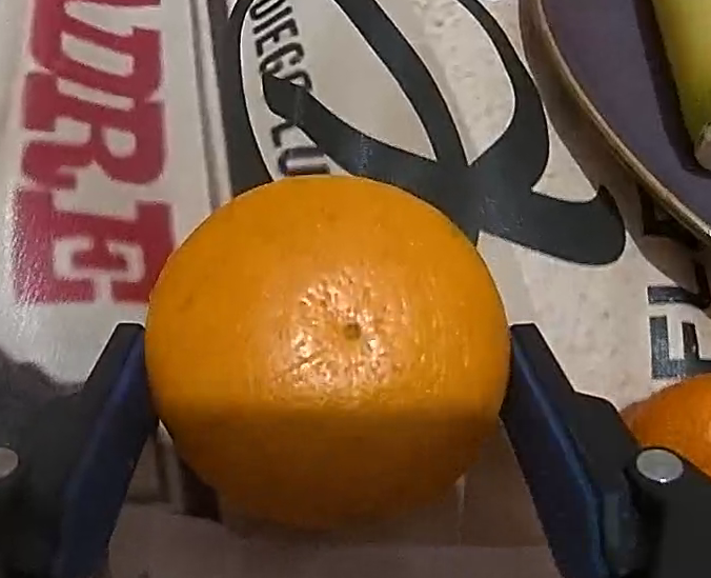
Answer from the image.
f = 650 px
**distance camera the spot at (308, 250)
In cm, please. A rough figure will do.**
10 cm

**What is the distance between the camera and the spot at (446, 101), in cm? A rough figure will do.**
16 cm

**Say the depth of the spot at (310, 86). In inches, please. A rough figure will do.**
6 in

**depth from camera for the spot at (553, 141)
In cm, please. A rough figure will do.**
16 cm

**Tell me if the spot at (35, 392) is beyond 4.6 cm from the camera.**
yes

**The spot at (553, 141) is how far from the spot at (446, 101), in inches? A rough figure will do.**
1 in

